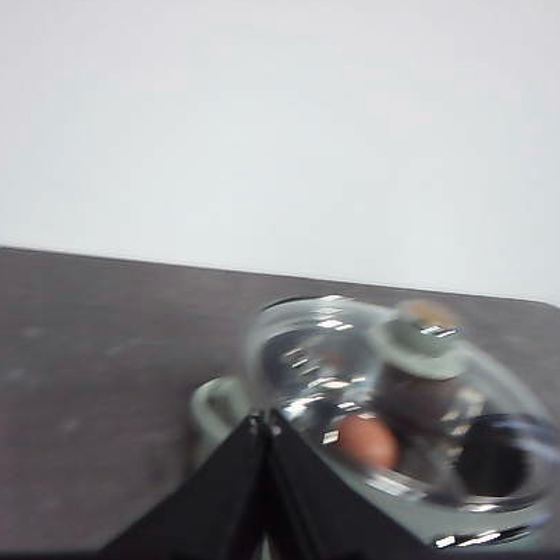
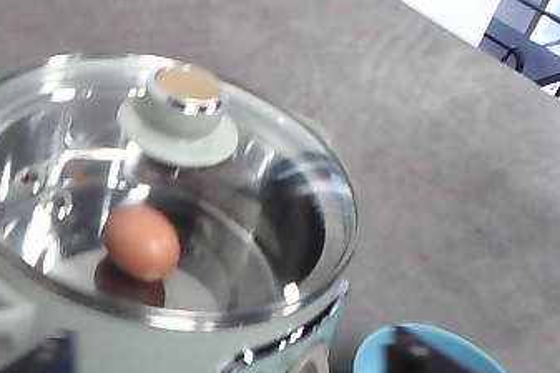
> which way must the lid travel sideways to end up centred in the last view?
right
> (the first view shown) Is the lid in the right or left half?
right
